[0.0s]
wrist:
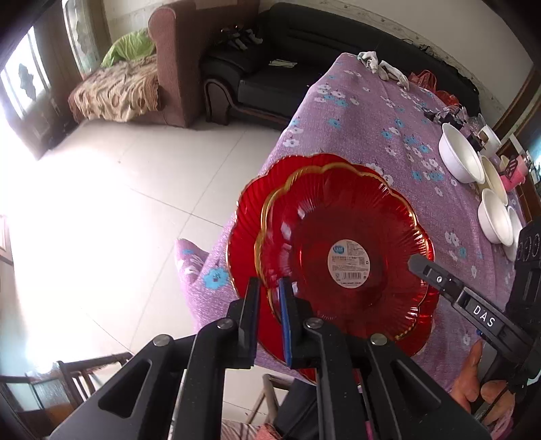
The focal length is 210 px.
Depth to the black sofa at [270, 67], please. It's 105.8 cm away.
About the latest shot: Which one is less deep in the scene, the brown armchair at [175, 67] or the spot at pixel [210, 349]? I'd say the spot at pixel [210, 349].
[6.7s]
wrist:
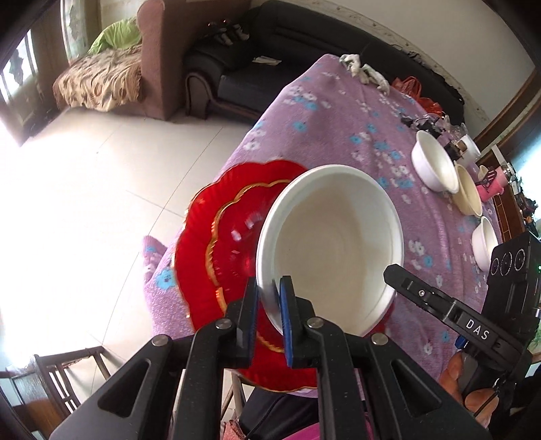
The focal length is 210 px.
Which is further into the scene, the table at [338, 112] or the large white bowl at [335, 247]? The table is the more distant one.
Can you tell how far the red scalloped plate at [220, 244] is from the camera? It's 15.6 cm away.
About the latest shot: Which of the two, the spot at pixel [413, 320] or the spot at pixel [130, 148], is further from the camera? Farther: the spot at pixel [130, 148]
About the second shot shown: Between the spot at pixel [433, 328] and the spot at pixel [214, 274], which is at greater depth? That would be the spot at pixel [433, 328].
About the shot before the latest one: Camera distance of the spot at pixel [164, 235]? The depth is 97.1 cm.
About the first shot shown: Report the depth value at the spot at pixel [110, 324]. About 74.5 cm.
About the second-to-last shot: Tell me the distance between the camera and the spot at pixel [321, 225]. 16.7 cm from the camera.
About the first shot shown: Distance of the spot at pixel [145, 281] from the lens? Looks like 86.9 cm.
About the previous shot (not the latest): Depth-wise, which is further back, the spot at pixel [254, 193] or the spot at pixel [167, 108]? The spot at pixel [167, 108], it's more distant.
